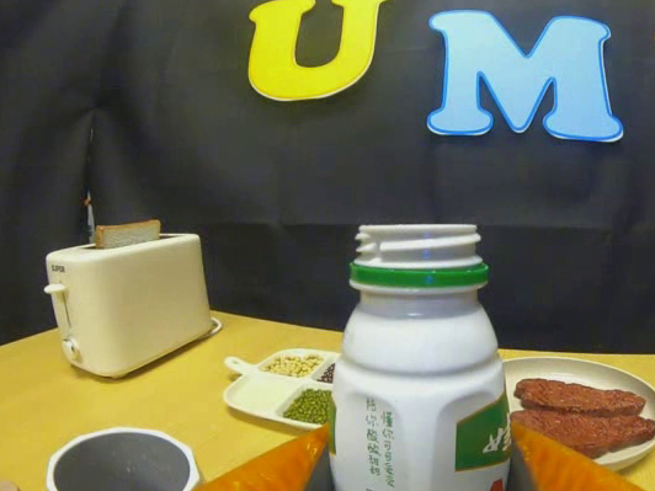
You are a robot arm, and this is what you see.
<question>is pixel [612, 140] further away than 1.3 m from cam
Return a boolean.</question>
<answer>False</answer>
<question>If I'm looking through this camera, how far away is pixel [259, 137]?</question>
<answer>About 76.7 cm.</answer>
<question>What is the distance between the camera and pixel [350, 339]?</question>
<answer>It's about 10.5 cm away.</answer>
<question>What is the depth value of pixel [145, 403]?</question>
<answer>That's 35.8 cm.</answer>
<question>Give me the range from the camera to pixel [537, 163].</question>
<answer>It's about 57.4 cm away.</answer>
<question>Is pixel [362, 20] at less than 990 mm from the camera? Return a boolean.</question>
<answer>True</answer>
